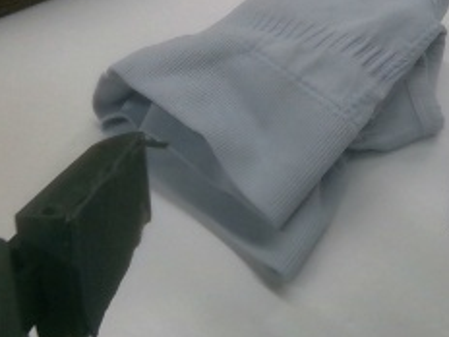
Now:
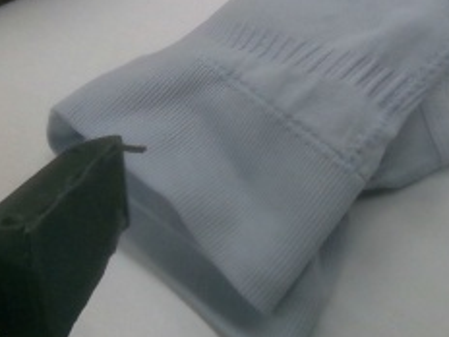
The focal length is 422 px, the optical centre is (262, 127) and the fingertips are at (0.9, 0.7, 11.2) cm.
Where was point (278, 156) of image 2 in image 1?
[290, 107]
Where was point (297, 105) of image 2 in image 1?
[305, 71]
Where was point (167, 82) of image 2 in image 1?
[201, 51]
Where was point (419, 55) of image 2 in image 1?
[403, 37]
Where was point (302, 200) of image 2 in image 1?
[308, 140]
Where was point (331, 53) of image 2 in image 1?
[333, 33]
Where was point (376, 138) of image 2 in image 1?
[368, 97]
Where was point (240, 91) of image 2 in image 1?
[260, 60]
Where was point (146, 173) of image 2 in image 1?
[185, 116]
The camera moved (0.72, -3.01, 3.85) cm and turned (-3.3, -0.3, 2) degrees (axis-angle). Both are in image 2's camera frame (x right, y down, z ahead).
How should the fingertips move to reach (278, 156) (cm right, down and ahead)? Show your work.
Match in image 1: (290, 107)
Lens distortion: small
Corrected for the turn = (290, 107) rotated by (3.3, 0.3, -2) degrees = (291, 82)
Shift in y = 82 − 156 = -74 px
Pixels from centre = 82 − 127 = -45 px
Depth = (focal length × move down − pixels from centre × move ahead) / shift = (422 × (-3.01) − (-45) × 3.85) / (-74) = (-1270.22 − (-173.25)) / (-74) = -1096.97 / (-74) = 14.8 cm
Right of the camera = (x − centre x) × depth / focal length = (278 − 262) × 14.8 / 422 = 0.6 cm
Down from the camera = (y − centre y) × depth / focal length = (156 − 127) × 14.8 / 422 = 1.0 cm
From the fingertips = (right, down, depth) − fingertips = (0.6, 1.0, 14.8) − (0.9, 0.7, 11.2) = (-0.3, 0.3, 3.6) cm
Between the fingers? no
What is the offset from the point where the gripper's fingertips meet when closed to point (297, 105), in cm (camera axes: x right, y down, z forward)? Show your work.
Match in image 1: (305, 71)
Lens distortion: small
Corrected for the turn = (305, 71) rotated by (3.3, 0.3, -2) degrees = (305, 44)
Shift in y = 44 − 105 = -61 px
Pixels from centre = 44 − 127 = -83 px
Depth = (focal length × move down − pixels from centre × move ahead) / shift = (422 × (-3.01) − (-83) × 3.85) / (-61) = (-1270.22 − (-319.55)) / (-61) = -950.67 / (-61) = 15.6 cm
Right of the camera = (x − centre x) × depth / focal length = (297 − 262) × 15.6 / 422 = 1.3 cm
Down from the camera = (y − centre y) × depth / focal length = (105 − 127) × 15.6 / 422 = -0.8 cm
From the fingertips = (right, down, depth) − fingertips = (1.3, -0.8, 15.6) − (0.9, 0.7, 11.2) = (0.4, -1.5, 4.4) cm
Between the fingers? no
